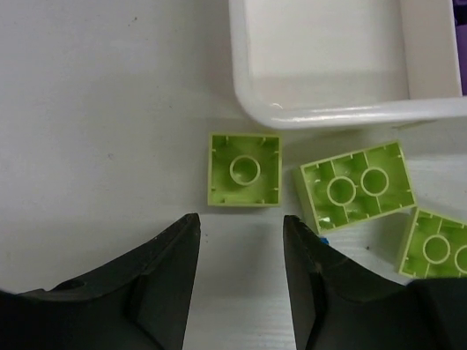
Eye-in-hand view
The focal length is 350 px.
[request] Is a leftward sweep from the image centre the one that risks meeting the stray lime-green brick at column 442, row 246?
[reply] No.
[request] If a person looks straight into the lens, is the lime-green rectangular plastic brick at column 244, row 161 on their left side relative to the stray lime-green brick at column 442, row 246?
[reply] No.
